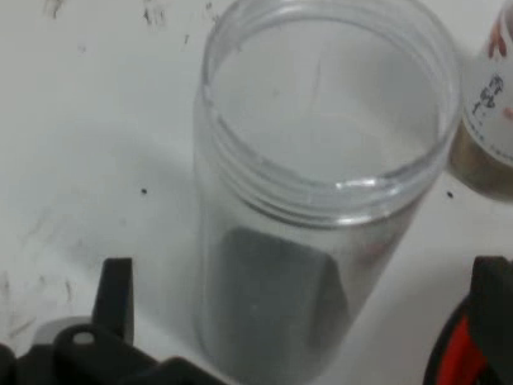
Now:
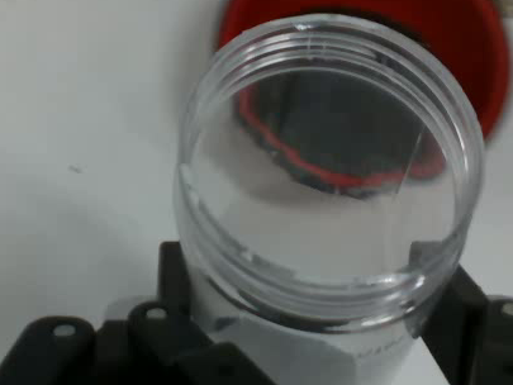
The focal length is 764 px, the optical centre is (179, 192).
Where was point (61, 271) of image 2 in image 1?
out of view
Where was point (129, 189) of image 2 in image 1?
out of view
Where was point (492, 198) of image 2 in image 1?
out of view
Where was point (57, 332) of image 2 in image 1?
on the gripper
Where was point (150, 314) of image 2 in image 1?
on the gripper
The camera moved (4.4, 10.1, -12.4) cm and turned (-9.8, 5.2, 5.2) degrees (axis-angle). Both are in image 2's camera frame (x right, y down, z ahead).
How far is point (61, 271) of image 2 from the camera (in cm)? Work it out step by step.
Same point in image 1: out of view, so can't triangulate
Estimated depth ≈ 41.8 cm
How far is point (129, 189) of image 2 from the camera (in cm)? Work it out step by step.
Same point in image 1: out of view, so can't triangulate
Estimated depth ≈ 43.2 cm
